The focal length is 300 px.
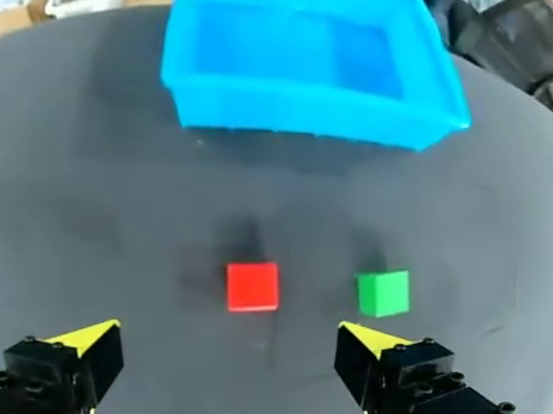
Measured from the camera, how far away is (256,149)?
225mm

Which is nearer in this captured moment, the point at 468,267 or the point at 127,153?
the point at 127,153

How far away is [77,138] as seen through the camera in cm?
19.7

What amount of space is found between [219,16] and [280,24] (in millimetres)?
59

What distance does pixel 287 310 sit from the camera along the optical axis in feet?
0.680

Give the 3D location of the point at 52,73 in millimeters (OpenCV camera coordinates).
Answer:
(-206, -132, 201)

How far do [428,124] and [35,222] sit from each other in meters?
0.314

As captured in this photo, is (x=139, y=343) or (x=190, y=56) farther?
(x=190, y=56)

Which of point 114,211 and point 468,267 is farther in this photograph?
point 468,267

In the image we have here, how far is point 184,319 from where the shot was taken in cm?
19.0

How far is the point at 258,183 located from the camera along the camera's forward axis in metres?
0.220

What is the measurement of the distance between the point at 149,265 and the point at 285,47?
22.5 cm

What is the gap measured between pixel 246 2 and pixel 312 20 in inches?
2.75

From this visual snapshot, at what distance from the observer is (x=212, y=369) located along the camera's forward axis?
0.616 ft

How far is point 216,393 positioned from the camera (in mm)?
185

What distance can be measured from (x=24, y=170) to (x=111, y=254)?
0.112 m

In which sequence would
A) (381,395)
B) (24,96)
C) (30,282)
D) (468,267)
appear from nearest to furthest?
1. (381,395)
2. (30,282)
3. (24,96)
4. (468,267)

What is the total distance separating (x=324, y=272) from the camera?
21.9cm

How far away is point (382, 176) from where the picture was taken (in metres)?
0.246

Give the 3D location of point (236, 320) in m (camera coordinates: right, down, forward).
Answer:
(-0.027, 0.081, 0.198)

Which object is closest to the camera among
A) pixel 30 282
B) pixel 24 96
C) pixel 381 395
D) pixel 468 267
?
pixel 381 395

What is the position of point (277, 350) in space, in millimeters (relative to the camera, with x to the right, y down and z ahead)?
(3, 105, 200)

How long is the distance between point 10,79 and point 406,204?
40.2 centimetres
